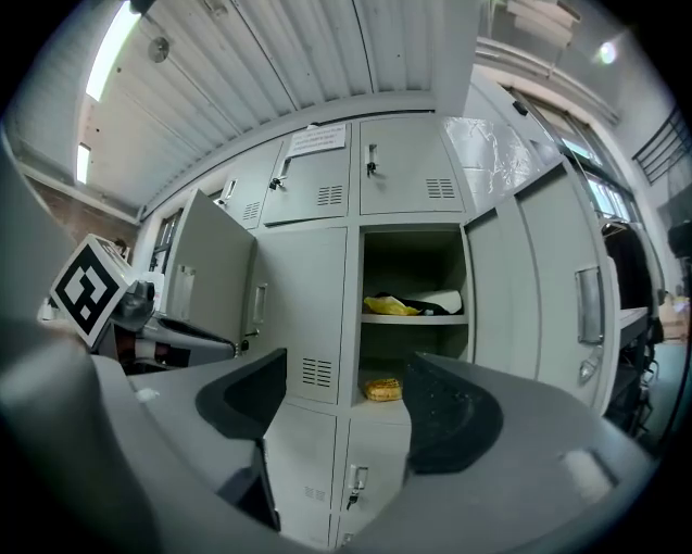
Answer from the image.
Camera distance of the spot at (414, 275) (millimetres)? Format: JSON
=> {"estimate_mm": 704}
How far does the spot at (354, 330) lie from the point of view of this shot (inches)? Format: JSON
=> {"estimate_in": 13.4}
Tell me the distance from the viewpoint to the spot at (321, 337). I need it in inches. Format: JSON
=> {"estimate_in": 13.8}
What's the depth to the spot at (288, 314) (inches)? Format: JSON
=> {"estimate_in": 14.8}
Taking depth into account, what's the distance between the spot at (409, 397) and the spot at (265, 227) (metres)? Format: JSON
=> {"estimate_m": 0.518}
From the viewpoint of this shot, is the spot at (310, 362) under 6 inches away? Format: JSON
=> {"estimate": false}
